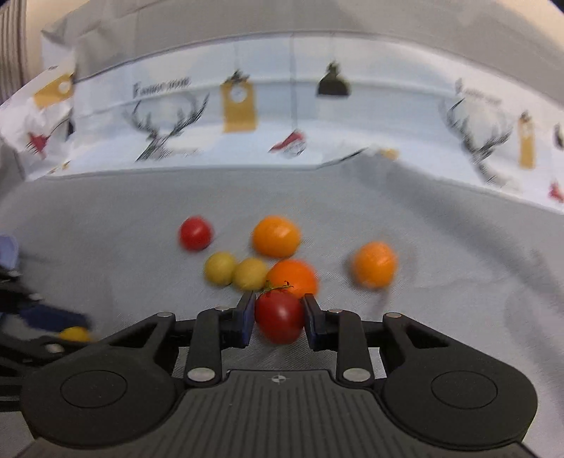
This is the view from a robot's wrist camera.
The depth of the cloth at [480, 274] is 191 millimetres.
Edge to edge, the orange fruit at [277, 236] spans 39 millimetres.
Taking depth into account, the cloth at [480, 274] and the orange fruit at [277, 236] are 192 millimetres apart.
